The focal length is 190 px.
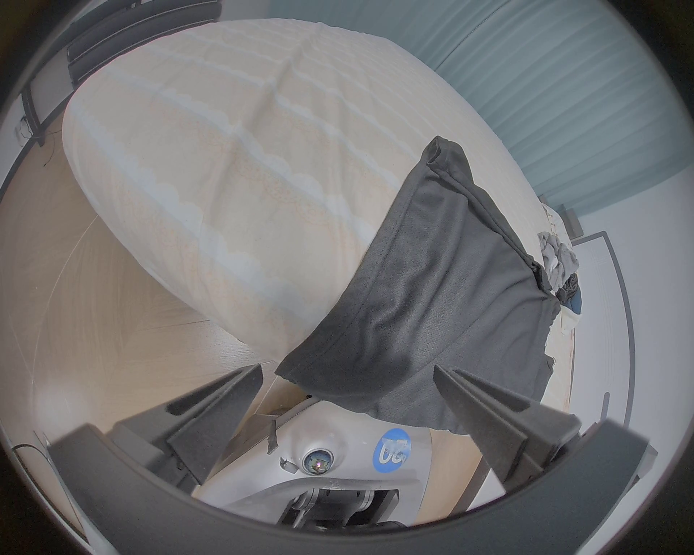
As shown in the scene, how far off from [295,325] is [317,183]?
10.4 centimetres

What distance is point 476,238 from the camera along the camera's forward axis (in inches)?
8.16

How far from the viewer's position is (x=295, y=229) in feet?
0.39

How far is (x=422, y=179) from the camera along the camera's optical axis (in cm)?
18.1

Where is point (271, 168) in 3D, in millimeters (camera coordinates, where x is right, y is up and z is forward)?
(-55, 79, 119)

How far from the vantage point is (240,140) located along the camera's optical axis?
11.1 centimetres

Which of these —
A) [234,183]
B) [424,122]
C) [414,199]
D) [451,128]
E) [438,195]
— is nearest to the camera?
[234,183]

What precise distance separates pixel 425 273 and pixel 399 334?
2.15 inches

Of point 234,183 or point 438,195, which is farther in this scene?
point 438,195

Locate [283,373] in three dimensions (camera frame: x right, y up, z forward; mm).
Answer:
(-44, -67, 118)

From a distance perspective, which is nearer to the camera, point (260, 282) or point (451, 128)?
point (260, 282)

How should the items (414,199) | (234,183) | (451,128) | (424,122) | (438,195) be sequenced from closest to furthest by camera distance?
1. (234,183)
2. (414,199)
3. (438,195)
4. (424,122)
5. (451,128)

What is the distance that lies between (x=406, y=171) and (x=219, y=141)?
17.8 cm

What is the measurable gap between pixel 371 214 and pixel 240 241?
0.326 ft

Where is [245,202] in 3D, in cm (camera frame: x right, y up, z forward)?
(-6.5, 4.9, 10.8)

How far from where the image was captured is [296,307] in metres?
0.11

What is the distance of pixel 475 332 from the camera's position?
0.17m

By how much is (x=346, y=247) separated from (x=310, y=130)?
0.12 m

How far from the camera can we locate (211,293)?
0.10 m

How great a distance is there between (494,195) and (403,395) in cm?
41.4

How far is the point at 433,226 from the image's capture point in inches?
6.60

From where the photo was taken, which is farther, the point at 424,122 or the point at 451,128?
the point at 451,128

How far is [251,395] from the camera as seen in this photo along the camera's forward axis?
7.7cm
